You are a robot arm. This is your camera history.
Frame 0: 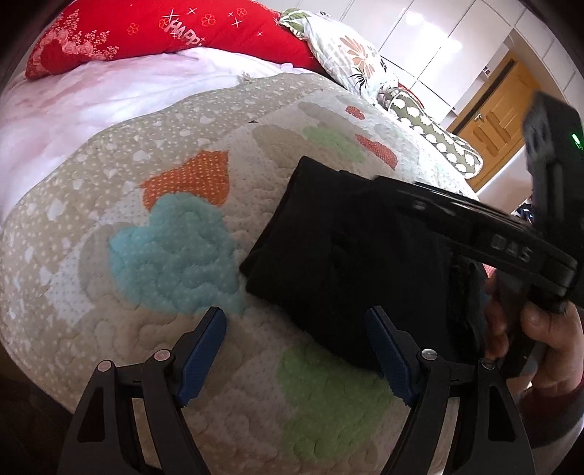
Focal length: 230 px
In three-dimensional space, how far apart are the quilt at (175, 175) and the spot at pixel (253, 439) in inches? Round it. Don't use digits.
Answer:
nine inches
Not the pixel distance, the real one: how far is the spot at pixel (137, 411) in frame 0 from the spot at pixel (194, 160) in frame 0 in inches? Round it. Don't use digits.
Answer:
nine inches
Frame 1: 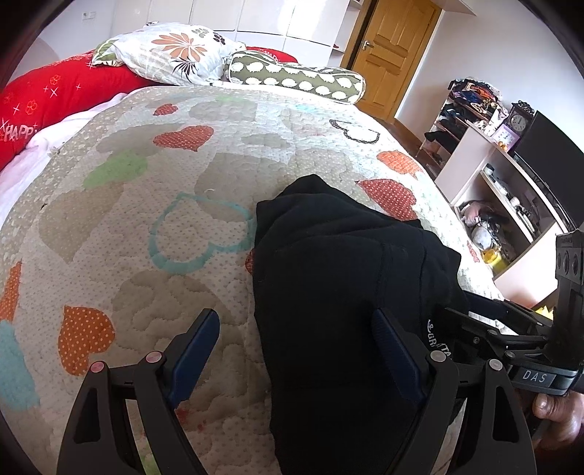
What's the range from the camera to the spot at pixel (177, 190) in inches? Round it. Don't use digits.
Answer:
nine inches
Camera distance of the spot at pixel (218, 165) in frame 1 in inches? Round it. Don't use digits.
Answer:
ten inches
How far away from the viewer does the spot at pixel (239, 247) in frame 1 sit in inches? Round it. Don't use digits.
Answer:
eight inches
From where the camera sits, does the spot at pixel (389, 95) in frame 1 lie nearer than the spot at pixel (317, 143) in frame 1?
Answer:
no
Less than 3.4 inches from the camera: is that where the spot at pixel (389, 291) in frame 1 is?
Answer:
no
